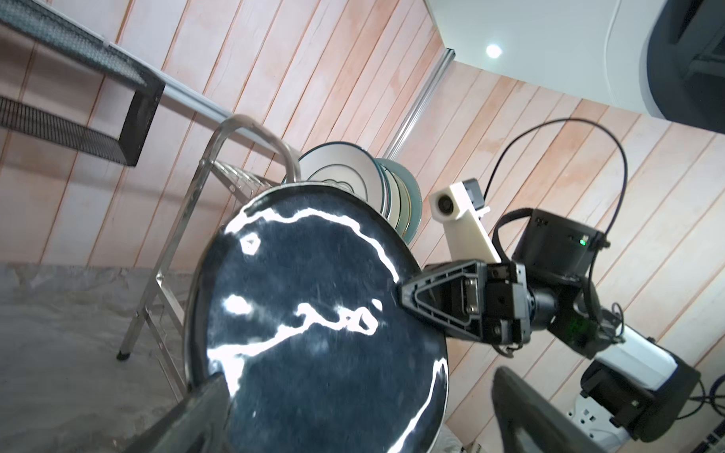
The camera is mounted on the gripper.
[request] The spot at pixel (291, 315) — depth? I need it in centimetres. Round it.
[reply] 15 cm
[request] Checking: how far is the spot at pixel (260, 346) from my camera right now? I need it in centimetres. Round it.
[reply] 13 cm
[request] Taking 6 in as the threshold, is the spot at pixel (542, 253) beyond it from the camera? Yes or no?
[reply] yes
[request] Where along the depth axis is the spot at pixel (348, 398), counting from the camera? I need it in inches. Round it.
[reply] 6 in
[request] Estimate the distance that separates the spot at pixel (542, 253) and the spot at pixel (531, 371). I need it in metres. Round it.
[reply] 0.64 m
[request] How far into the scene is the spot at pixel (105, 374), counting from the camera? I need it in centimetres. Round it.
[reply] 38 cm
